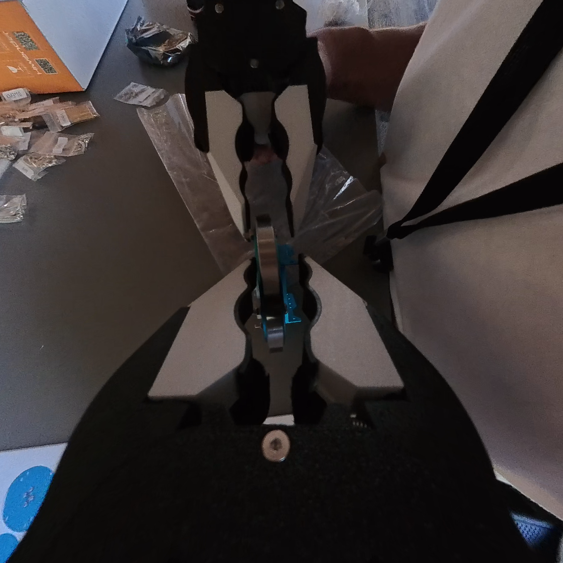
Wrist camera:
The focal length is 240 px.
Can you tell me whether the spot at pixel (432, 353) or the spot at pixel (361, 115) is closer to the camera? The spot at pixel (432, 353).
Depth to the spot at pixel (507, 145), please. ~10.8 cm.
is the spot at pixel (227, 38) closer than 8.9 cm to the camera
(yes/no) No.
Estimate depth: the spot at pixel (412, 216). ~16.5 cm.
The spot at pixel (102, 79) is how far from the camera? ~34.1 cm.
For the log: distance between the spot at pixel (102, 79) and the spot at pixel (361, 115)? ~37.3 cm.
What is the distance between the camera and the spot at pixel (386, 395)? ~6.4 cm.
